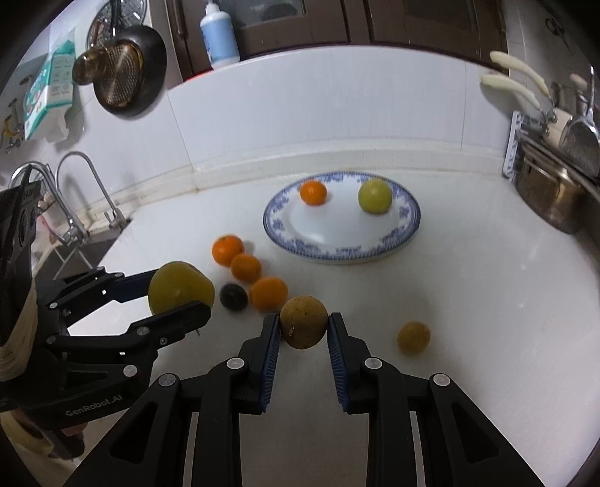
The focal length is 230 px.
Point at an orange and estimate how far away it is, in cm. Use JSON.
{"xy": [228, 245], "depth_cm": 25.8}
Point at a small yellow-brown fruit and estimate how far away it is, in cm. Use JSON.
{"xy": [303, 317], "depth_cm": 10.4}
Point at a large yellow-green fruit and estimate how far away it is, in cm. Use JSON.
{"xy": [178, 284], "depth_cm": 12.5}
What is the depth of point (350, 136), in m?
0.383
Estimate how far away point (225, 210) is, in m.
0.378
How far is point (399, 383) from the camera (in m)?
0.062
